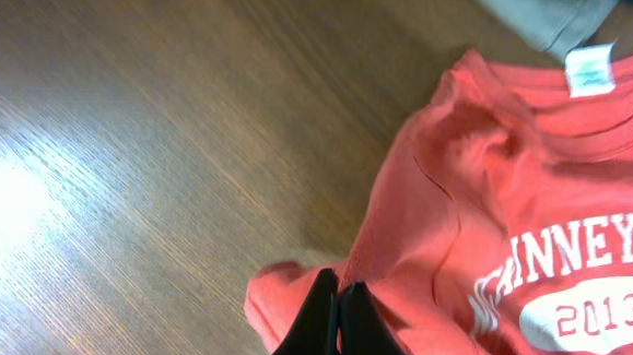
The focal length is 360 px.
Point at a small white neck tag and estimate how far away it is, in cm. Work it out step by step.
Pixel: (588, 66)
Endpoints: (587, 47), (593, 95)
Apparent span = √((593 − 587)² + (95 − 47)²) = 48 px
Actual span ≈ 4.1 cm
Depth = focal length × actual span / apparent span = 360 × 4.1 / 48 = 30.7 cm
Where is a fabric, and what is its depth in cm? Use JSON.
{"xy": [520, 255], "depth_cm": 29.2}
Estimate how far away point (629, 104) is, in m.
0.30
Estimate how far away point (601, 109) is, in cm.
30.0
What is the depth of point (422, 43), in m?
0.30
